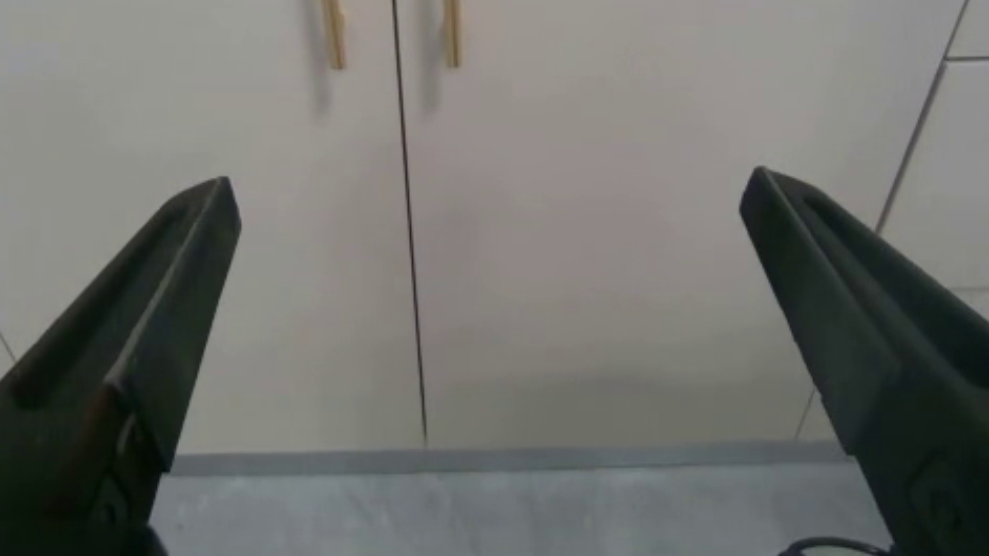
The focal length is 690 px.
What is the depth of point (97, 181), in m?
0.522
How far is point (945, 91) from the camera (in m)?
0.486
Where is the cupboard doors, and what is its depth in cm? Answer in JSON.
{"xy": [616, 51], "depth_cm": 46.8}
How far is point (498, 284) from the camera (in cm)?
58.3
